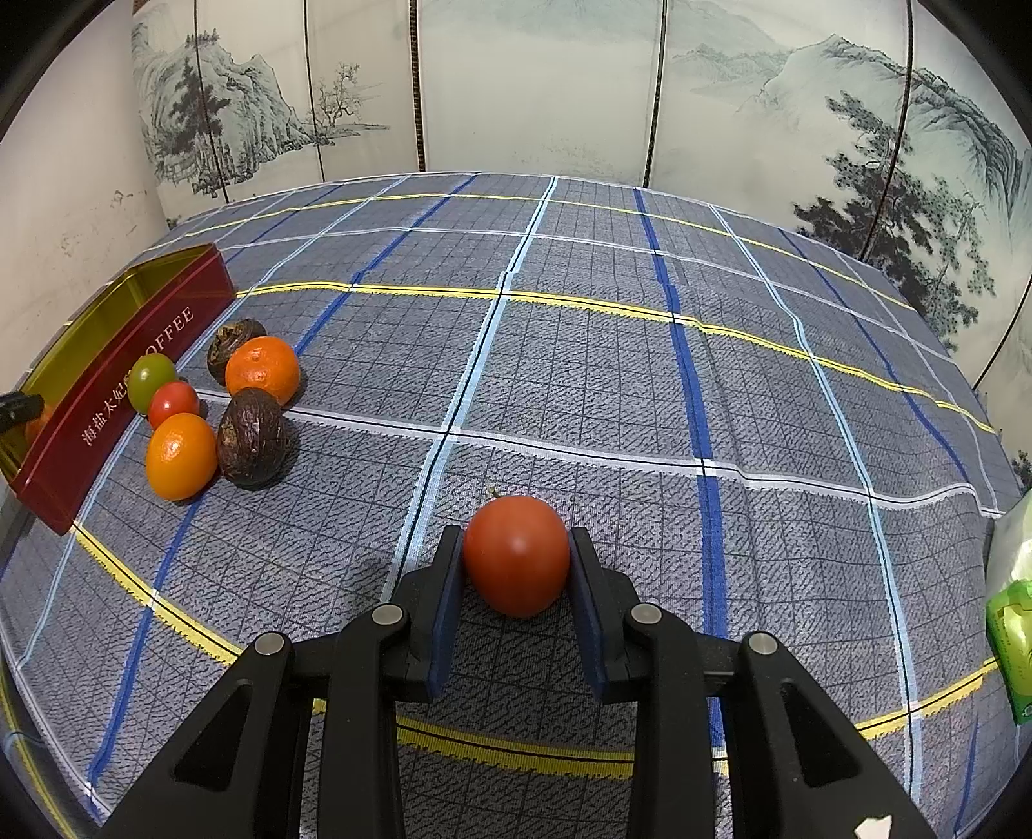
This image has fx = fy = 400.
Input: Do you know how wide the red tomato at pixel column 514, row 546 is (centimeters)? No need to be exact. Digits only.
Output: 3
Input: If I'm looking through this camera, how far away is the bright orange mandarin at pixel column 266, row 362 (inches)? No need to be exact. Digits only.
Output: 6
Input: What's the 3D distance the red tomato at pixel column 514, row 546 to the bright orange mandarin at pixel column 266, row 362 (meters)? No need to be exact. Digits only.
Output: 0.14
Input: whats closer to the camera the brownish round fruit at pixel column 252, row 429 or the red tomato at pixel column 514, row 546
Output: red tomato
